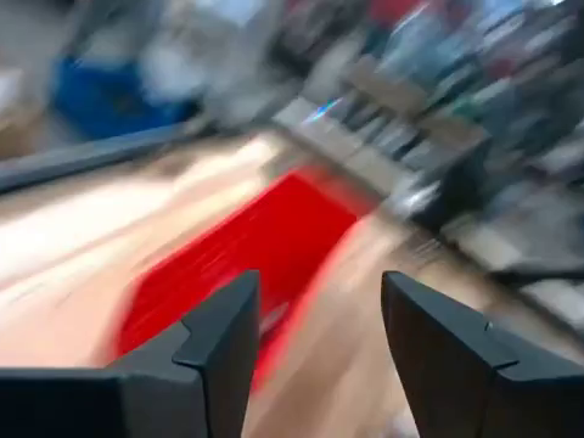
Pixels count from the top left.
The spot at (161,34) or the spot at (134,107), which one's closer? The closer one is the spot at (134,107).
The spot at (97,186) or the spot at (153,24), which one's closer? The closer one is the spot at (97,186).
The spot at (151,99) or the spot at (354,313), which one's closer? The closer one is the spot at (354,313).
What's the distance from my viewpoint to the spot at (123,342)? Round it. Close to 26 cm.
